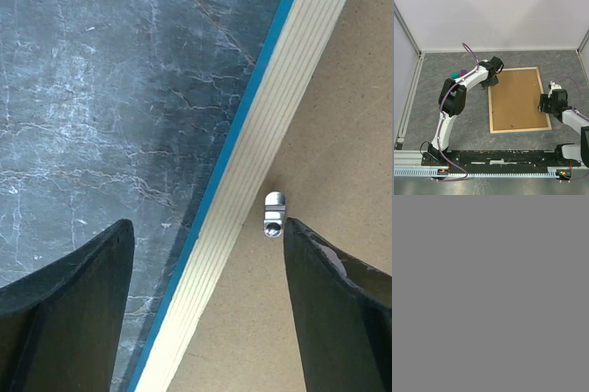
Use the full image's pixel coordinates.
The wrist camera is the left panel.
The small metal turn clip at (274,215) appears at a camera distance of 6.0 in.
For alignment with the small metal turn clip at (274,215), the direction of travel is right.
